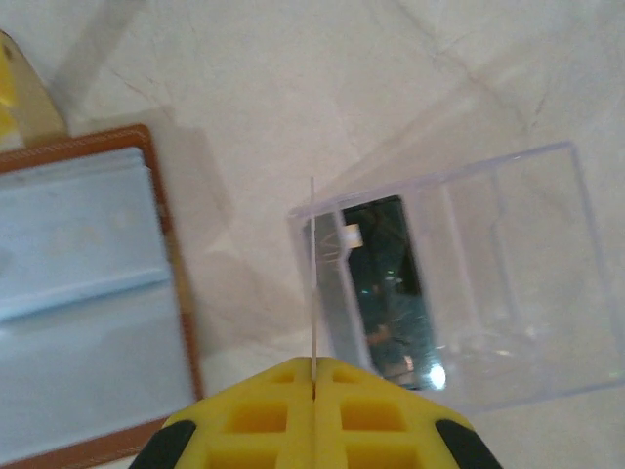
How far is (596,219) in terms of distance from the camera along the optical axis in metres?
0.224

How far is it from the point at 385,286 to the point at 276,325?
0.066 meters

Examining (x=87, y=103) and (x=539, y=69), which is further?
(x=539, y=69)

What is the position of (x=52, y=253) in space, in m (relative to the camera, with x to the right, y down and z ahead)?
(-0.124, 0.009, 0.185)

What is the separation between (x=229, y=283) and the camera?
203 mm

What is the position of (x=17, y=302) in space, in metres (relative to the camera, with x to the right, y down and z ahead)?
(-0.139, 0.032, 0.181)

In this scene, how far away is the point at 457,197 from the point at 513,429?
13.5 cm

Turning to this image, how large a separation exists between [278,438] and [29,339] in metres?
0.179

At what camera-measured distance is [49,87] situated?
0.198 m

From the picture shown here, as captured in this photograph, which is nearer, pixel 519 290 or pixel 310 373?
pixel 310 373

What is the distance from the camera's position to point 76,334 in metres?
0.184

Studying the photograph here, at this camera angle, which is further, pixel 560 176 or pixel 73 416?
pixel 560 176

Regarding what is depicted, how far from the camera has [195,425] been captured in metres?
0.062

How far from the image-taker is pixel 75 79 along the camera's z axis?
0.652 ft

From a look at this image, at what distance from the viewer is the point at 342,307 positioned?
20.5 cm

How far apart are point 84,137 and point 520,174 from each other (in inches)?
9.43

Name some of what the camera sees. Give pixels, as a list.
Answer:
- clear plastic rectangular tray [508,293]

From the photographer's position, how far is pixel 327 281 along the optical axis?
0.201 metres
